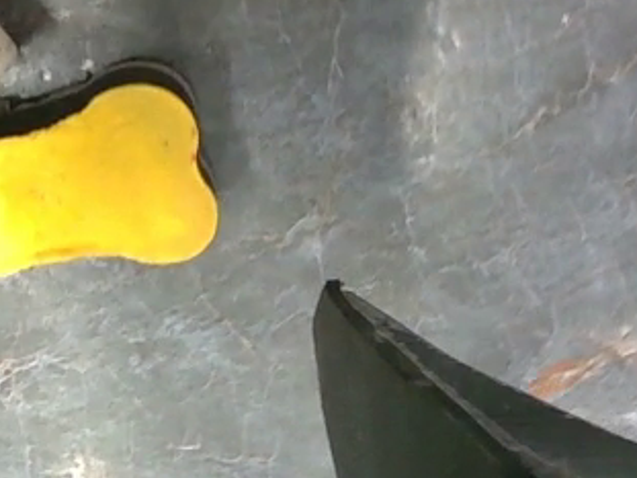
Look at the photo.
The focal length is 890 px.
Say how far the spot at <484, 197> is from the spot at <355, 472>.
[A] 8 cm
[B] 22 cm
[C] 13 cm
[A] 8 cm
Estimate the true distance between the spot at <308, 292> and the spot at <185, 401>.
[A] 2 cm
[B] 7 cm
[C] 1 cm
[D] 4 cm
[D] 4 cm
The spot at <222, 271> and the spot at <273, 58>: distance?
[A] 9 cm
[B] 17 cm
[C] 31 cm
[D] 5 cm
[D] 5 cm
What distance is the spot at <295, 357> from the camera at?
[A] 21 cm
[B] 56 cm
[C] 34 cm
[A] 21 cm
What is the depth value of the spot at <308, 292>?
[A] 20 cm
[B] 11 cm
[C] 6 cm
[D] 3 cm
[A] 20 cm
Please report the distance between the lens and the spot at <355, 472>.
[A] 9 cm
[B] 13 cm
[B] 13 cm
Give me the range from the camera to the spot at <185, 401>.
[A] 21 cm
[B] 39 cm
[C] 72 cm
[A] 21 cm
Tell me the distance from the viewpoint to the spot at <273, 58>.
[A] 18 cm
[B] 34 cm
[A] 18 cm
